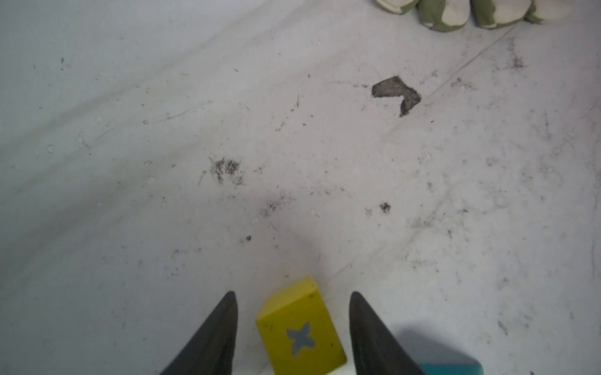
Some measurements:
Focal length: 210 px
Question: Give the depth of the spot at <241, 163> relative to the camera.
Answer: ~133mm

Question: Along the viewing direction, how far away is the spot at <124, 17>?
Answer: ~155mm

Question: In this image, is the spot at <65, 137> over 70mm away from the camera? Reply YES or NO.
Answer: YES

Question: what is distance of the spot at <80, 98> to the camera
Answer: ~142mm

